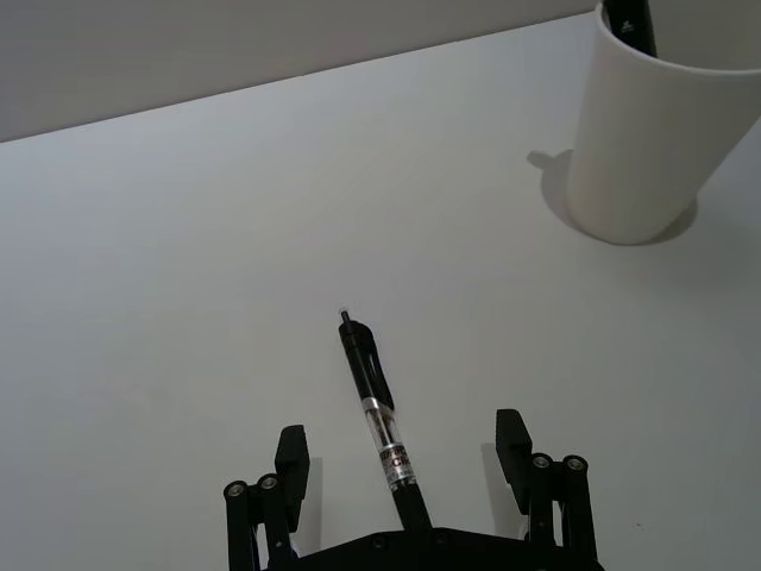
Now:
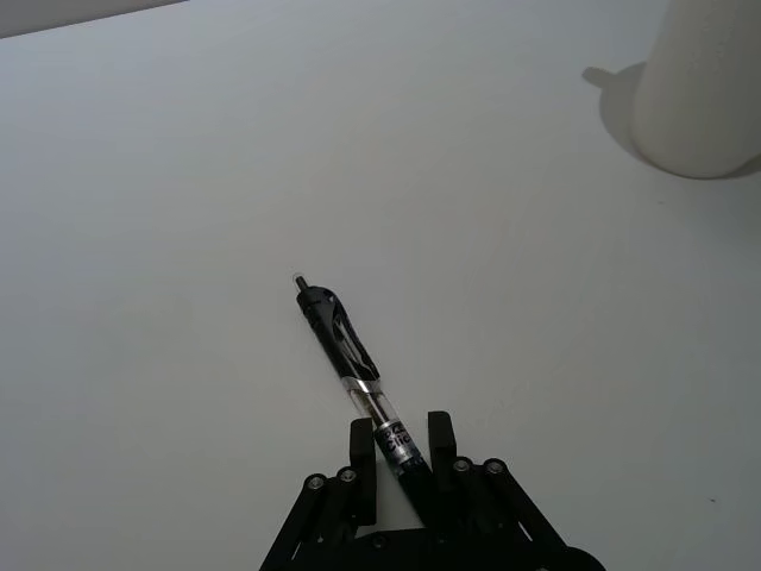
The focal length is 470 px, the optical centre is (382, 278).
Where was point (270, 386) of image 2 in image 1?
[259, 436]
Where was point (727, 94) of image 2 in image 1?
[632, 179]
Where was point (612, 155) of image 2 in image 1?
[552, 227]
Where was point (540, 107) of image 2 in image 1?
[490, 188]
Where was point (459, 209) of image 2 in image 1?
[421, 278]
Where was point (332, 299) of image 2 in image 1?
moved
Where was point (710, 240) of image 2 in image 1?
[635, 298]
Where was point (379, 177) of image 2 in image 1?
[354, 253]
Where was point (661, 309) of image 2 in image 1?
[594, 359]
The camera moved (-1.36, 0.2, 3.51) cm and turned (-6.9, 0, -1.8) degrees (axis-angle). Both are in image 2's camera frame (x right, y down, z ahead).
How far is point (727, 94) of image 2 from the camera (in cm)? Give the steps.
In image 1: (632, 179)
Lens distortion: small
Without the rotation = (632, 179) rotated by (6.9, 0, 1.8) degrees = (644, 126)
Disparity in x = 644 - 727 = -83 px
Pixels from centre = 644 - 382 = 262 px
Depth = (focal length * move right - pixels from centre * move ahead) / disparity = (470 * (-1.36) - 262 * 3.51) / (-83) = (-639.2 - 919.62) / (-83) = -1558.82 / (-83) = 18.8 cm
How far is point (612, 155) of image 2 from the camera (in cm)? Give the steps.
In image 1: (552, 227)
Lens distortion: small
Without the rotation = (552, 227) rotated by (6.9, 0, 1.8) degrees = (558, 174)
Disparity in x = 558 - 612 = -54 px
Pixels from centre = 558 - 382 = 176 px
Depth = (focal length * move right - pixels from centre * move ahead) / disparity = (470 * (-1.36) - 176 * 3.51) / (-54) = (-639.2 - 617.76) / (-54) = -1256.96 / (-54) = 23.3 cm
